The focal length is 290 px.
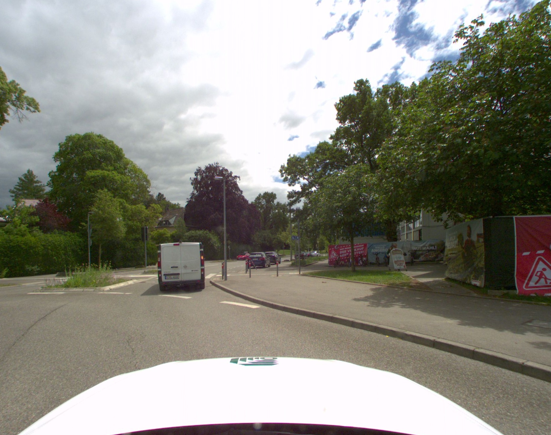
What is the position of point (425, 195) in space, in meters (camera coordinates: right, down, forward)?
(4.20, -0.56, 8.77)

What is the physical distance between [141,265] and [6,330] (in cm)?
3133

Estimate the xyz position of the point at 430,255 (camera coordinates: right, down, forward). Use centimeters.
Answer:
(1276, 324, 2524)

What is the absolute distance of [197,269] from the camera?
1091 cm

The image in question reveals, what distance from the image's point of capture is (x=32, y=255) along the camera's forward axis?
22.2 metres

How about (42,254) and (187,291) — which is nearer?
(187,291)

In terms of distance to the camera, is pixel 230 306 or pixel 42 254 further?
pixel 42 254

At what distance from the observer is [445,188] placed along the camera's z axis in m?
8.41

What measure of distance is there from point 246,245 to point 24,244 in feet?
160

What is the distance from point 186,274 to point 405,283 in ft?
25.7

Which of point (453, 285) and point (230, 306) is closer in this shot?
point (230, 306)

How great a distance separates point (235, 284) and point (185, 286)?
2.16 metres

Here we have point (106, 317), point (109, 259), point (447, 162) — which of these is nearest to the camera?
point (106, 317)

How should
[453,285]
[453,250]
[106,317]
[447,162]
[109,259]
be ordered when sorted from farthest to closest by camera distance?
[109,259], [453,250], [453,285], [447,162], [106,317]

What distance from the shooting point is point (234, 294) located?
379 inches

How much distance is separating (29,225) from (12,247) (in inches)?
185

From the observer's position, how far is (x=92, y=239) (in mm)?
24516

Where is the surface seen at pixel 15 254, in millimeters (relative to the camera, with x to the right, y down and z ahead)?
(-20763, 2883, 21061)

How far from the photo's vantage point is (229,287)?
10962mm

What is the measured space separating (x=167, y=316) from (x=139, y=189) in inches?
1222

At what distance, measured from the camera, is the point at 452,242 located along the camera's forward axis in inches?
437

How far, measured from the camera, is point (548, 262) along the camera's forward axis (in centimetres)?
759

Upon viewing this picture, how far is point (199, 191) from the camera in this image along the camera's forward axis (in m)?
65.6
